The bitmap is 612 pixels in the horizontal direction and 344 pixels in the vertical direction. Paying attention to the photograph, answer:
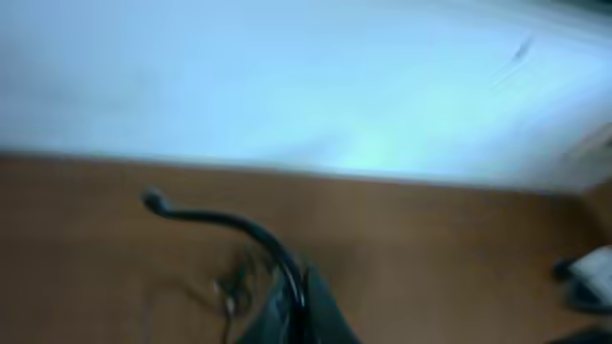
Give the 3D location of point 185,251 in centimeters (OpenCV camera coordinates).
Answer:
(-18.4, 12.0, 47.2)

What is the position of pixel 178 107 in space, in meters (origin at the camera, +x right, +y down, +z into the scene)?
(-0.191, -0.098, 0.462)

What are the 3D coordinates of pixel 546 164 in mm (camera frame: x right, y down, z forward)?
(569, -19, 728)

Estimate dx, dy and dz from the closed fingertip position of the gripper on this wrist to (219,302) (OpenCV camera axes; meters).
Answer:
(-0.124, 0.152, 0.347)

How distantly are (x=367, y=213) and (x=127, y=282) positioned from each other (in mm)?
420

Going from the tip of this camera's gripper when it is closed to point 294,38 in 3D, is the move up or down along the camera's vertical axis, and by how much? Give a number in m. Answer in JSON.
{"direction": "up", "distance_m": 0.206}

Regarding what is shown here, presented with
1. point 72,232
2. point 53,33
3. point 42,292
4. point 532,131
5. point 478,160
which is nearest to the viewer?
point 53,33

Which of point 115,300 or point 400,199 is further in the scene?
point 400,199

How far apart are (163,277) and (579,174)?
980 mm

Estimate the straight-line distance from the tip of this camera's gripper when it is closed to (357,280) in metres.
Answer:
0.459

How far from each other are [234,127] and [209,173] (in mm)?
112

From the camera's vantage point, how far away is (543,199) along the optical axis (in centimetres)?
80.8

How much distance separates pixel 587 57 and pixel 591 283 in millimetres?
399

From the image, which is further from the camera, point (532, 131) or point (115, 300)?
point (532, 131)

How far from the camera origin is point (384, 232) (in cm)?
59.8

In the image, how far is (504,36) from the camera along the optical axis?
43.1 centimetres

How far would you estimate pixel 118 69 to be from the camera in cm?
40.1

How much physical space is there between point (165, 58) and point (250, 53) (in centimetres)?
10.8

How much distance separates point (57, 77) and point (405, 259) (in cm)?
60.8

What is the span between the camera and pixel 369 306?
0.501 meters

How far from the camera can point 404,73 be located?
46.1cm

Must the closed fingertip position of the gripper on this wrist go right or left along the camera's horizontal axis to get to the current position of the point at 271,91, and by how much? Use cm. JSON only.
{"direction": "left", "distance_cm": 5.1}

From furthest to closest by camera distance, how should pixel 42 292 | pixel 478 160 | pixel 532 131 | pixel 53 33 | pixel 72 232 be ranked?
pixel 478 160, pixel 532 131, pixel 72 232, pixel 42 292, pixel 53 33

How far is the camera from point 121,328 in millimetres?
392

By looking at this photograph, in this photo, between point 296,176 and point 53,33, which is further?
point 296,176

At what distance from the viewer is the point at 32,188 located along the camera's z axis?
465mm

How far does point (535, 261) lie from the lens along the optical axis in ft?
2.184
